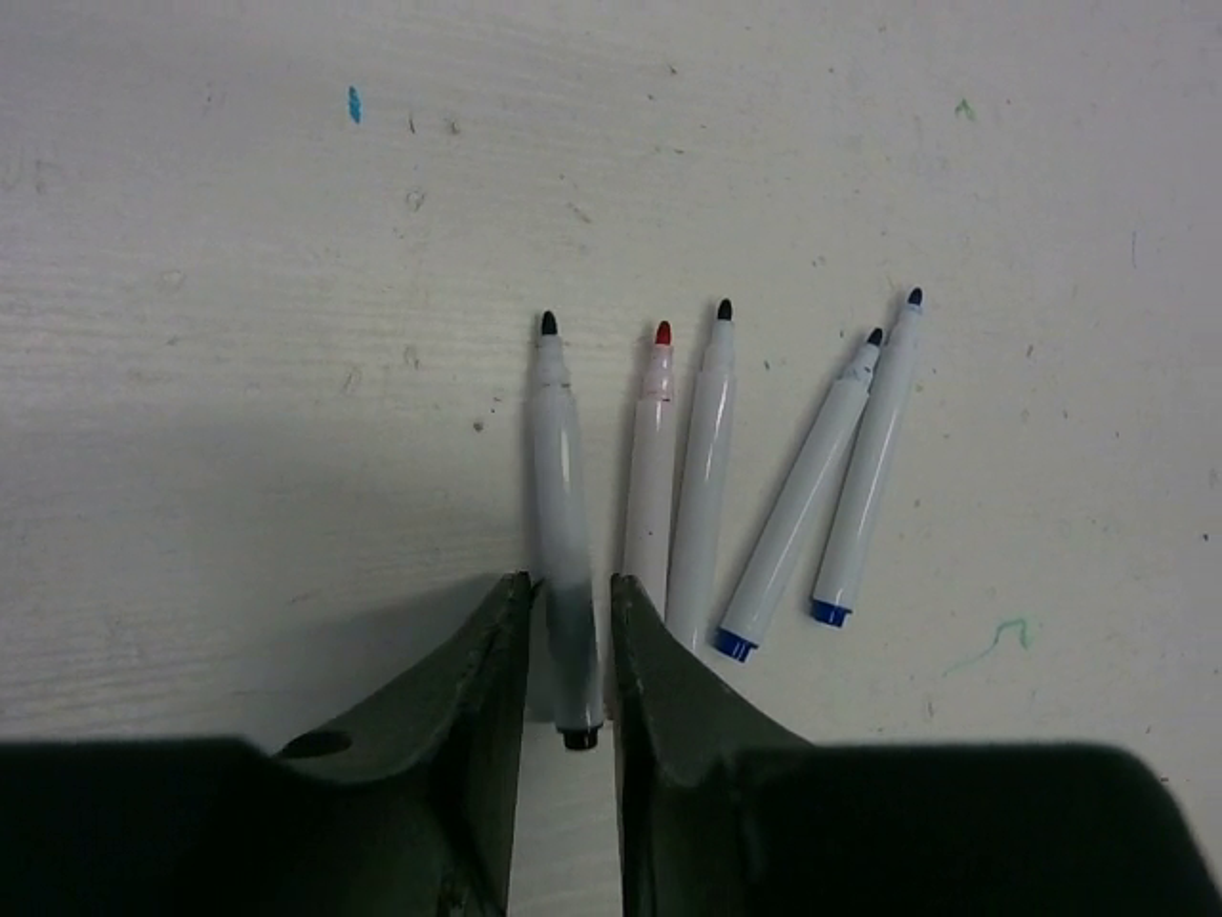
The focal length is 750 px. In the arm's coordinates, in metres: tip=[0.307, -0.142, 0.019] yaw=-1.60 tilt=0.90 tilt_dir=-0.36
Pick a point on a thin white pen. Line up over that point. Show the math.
Thin white pen: at (554, 409)
Where the gripper would land: (564, 579)
Error right in the picture ≈ -0.004 m
Error up in the picture ≈ 0.035 m
Picture right, in the arm's axes = (cos(yaw), sin(yaw)) = (cos(-1.60), sin(-1.60)) = (-0.029, -1.000)
Picture up, in the arm's axes = (-sin(yaw), cos(yaw)) = (1.000, -0.029)
Move = error right × picture right + error up × picture up = -0.004 × (-0.029, -1.000) + 0.035 × (1.000, -0.029) = (0.035, 0.003) m
Target = tip + move = (0.307, -0.142) + (0.035, 0.003) = (0.342, -0.139) m
Distance to move = √(0.035² + 0.003²) = 0.035 m
Already lined up (within 0.02 m)? 0.035 ≥ 0.02, so no
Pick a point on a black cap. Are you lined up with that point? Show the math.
Black cap: at (579, 740)
Where the gripper would land: (564, 579)
Error right in the picture ≈ 0.002 m
Error up in the picture ≈ -0.034 m
Picture right, in the arm's axes = (cos(yaw), sin(yaw)) = (cos(-1.60), sin(-1.60)) = (-0.029, -1.000)
Picture up, in the arm's axes = (-sin(yaw), cos(yaw)) = (1.000, -0.029)
Move = error right × picture right + error up × picture up = 0.002 × (-0.029, -1.000) + (-0.034) × (1.000, -0.029) = (-0.034, -0.001) m
Target = tip + move = (0.307, -0.142) + (-0.034, -0.001) = (0.273, -0.143) m
Distance to move = √((-0.034)² + (-0.001)²) = 0.034 m
Lined up (within 0.02 m)? 0.034 ≥ 0.02, so no
